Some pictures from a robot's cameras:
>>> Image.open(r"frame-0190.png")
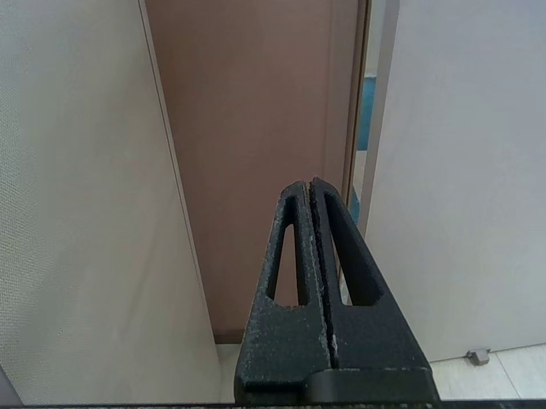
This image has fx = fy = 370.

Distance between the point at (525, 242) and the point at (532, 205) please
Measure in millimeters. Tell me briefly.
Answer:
It's about 88 millimetres.
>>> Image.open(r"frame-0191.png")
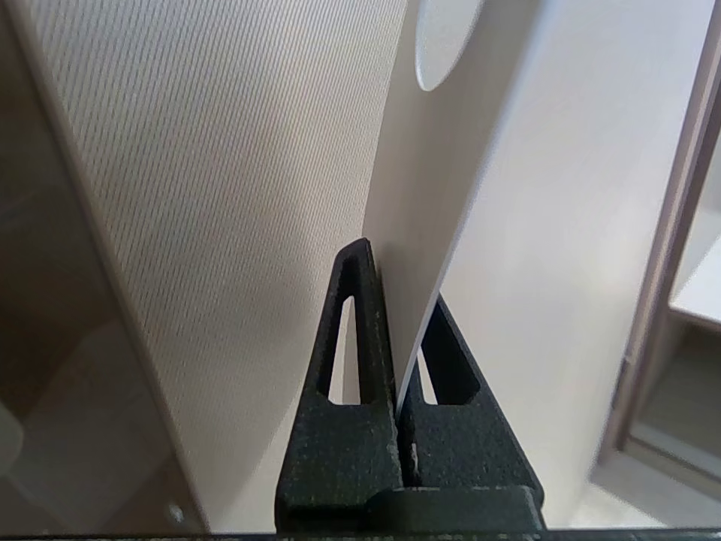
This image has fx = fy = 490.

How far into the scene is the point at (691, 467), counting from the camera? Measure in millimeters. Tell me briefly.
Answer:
I'd say 1039 millimetres.
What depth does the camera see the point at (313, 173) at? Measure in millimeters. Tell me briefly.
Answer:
It's about 161 millimetres away.
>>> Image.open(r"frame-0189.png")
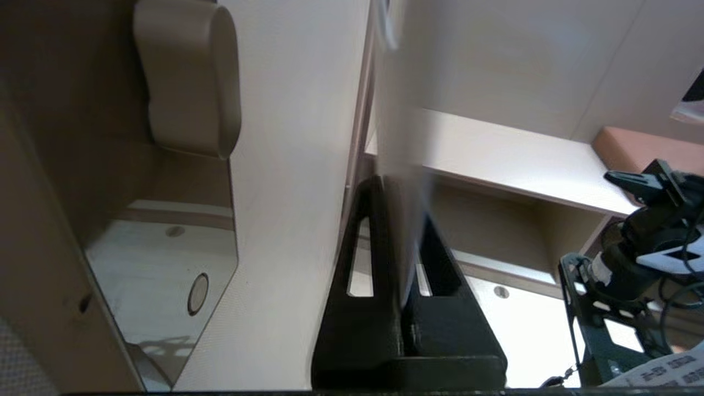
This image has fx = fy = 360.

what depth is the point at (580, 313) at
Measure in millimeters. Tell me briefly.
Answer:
It's roughly 585 millimetres from the lens.
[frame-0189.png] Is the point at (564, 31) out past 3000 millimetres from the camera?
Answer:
No.
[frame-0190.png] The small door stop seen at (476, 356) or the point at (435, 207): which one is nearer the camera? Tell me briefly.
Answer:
The point at (435, 207) is the nearer one.
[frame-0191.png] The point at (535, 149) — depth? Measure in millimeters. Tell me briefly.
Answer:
Estimated at 309 millimetres.
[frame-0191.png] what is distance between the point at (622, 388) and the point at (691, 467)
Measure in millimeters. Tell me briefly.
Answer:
approx 264 millimetres
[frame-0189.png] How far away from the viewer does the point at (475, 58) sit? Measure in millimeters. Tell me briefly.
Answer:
1328 millimetres from the camera.
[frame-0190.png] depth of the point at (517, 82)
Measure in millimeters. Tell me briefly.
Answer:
Maybe 477 millimetres.
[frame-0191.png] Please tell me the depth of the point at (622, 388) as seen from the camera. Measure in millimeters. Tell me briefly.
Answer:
The camera is 964 millimetres from the point at (622, 388).
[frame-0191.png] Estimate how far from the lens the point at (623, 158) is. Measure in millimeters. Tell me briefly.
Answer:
494 millimetres from the camera.
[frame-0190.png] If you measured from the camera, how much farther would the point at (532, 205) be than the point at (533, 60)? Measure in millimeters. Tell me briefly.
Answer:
I'd say 144 millimetres.
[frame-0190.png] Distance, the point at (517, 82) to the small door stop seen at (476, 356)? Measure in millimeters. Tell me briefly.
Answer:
Straight line: 622 millimetres.
